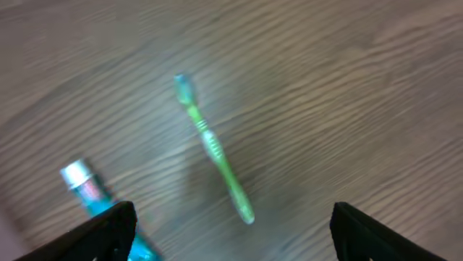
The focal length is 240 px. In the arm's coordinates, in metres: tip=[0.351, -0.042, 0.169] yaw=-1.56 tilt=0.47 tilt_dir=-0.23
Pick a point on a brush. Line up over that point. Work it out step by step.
Brush: pixel (214, 149)
Where the gripper would land: (211, 163)
Error right in the picture ≈ 0.002 m
Error up in the picture ≈ 0.017 m
Picture right, in the arm's axes = (cos(yaw), sin(yaw)) = (cos(-1.56), sin(-1.56)) = (0.011, -1.000)
Picture up, in the arm's axes = (-sin(yaw), cos(yaw)) = (1.000, 0.011)
Move = error right × picture right + error up × picture up = 0.002 × (0.011, -1.000) + 0.017 × (1.000, 0.011) = (0.017, -0.002) m
Goal = tip + move = (0.351, -0.042) + (0.017, -0.002) = (0.368, -0.044) m
Length of the move = √(0.017² + (-0.002)²) = 0.017 m
Already lined up (within 0.02 m)? 0.017 < 0.02, so yes
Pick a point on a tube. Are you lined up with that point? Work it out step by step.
Tube: pixel (91, 192)
Where the gripper would land: (211, 163)
Error right in the picture ≈ -0.123 m
Error up in the picture ≈ -0.027 m
Picture right, in the arm's axes = (cos(yaw), sin(yaw)) = (cos(-1.56), sin(-1.56)) = (0.011, -1.000)
Picture up, in the arm's axes = (-sin(yaw), cos(yaw)) = (1.000, 0.011)
Move = error right × picture right + error up × picture up = -0.123 × (0.011, -1.000) + (-0.027) × (1.000, 0.011) = (-0.028, 0.123) m
Goal = tip + move = (0.351, -0.042) + (-0.028, 0.123) = (0.323, 0.081) m
Length of the move = √((-0.028)² + 0.123²) = 0.126 m
Lined up (within 0.02 m)? 0.126 ≥ 0.02, so no
